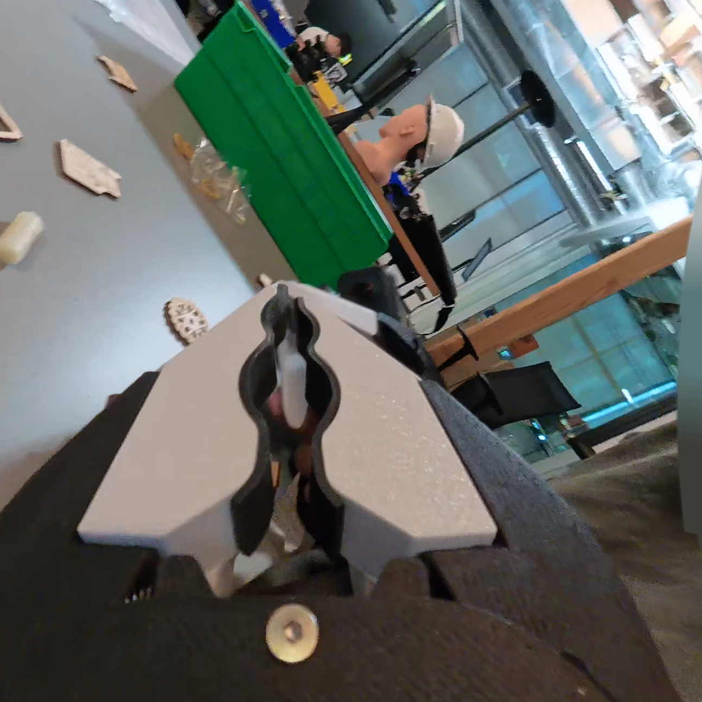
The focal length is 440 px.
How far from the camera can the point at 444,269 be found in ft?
5.731

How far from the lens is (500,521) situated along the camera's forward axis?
7.1cm

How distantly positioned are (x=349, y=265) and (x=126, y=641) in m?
0.435

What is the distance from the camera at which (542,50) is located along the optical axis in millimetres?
4561

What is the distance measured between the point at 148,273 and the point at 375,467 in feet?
0.676

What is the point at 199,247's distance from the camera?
0.305 m

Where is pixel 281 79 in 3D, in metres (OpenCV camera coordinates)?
(-0.070, -0.265, 0.409)

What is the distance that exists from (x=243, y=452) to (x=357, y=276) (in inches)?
10.67

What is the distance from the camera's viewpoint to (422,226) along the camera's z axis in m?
1.680

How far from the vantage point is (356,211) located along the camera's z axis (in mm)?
442

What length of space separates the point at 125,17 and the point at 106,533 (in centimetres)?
53.0

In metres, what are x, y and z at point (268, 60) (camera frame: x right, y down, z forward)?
(-0.082, -0.283, 0.405)

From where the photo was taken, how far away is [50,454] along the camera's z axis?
135mm

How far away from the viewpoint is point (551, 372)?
2444mm

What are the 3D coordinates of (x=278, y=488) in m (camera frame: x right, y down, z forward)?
(-0.043, 0.077, 0.247)

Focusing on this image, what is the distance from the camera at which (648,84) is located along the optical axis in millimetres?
3895
